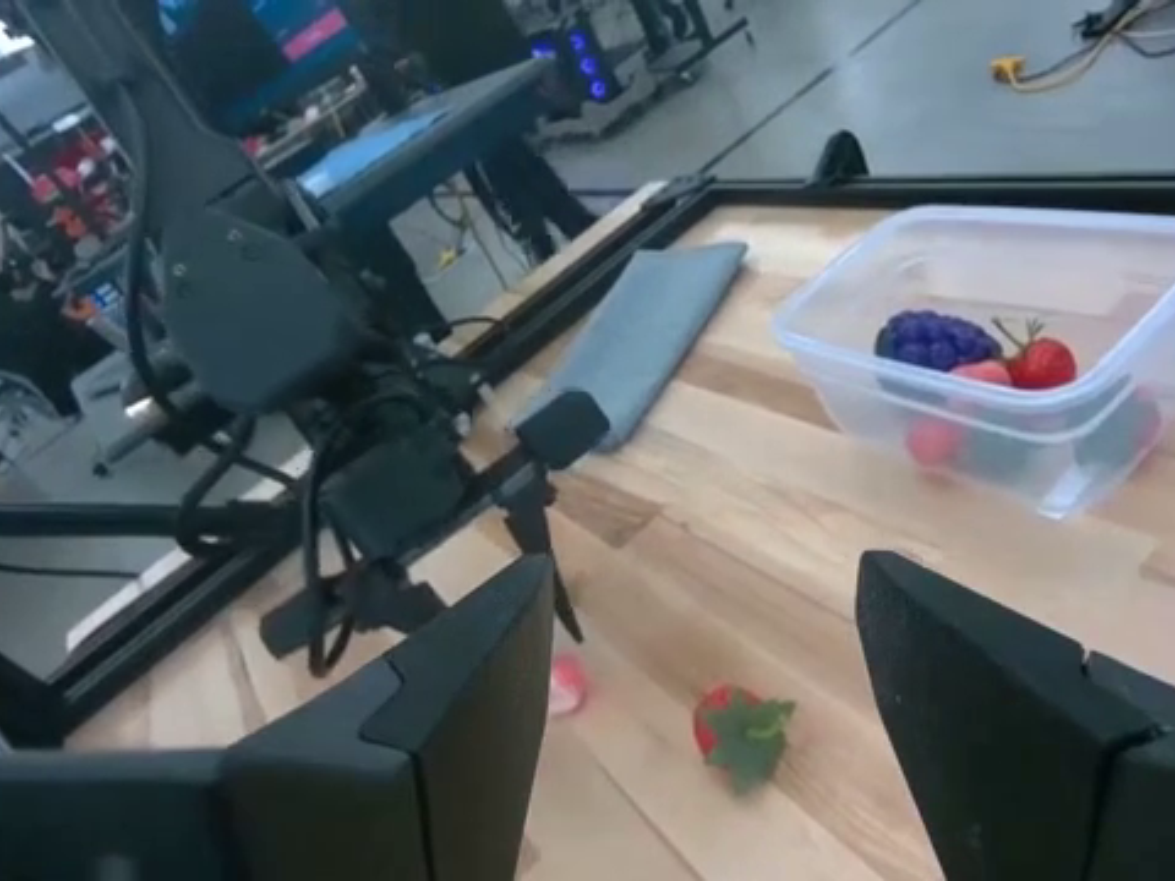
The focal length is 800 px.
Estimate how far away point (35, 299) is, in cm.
359.6
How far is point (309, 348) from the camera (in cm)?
30.2
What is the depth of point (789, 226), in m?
0.693
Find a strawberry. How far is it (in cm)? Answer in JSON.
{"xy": [740, 723], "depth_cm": 31.6}
